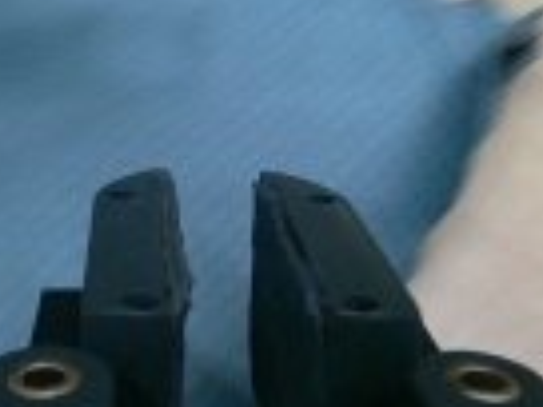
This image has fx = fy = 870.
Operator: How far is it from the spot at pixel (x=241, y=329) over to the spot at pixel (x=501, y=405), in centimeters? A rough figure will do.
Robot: About 5 centimeters, straight-line.
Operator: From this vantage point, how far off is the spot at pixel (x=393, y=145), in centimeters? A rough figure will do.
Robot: It's 15 centimeters away.
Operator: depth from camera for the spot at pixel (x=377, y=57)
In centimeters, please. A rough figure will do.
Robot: The camera is 16 centimeters from the spot at pixel (x=377, y=57).
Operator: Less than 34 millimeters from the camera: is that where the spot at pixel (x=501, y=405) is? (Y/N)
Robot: N
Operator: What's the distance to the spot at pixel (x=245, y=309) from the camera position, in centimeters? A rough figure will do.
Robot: The spot at pixel (x=245, y=309) sits about 12 centimeters away.
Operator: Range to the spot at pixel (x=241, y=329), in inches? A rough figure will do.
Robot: About 5 inches.
